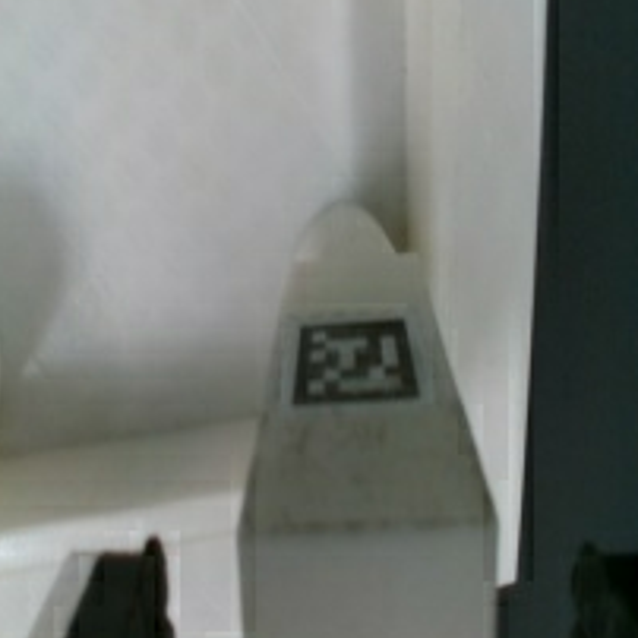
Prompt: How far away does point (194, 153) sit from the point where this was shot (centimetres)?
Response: 13.8 cm, roughly.

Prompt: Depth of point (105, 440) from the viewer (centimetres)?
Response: Its depth is about 15.1 cm.

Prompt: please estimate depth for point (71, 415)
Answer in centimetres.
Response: I'd say 14.9 cm.

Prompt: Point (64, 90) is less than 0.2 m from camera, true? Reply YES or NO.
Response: YES

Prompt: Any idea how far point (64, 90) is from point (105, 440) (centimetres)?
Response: About 5.7 cm apart.

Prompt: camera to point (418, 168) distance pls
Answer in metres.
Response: Approximately 0.129 m.

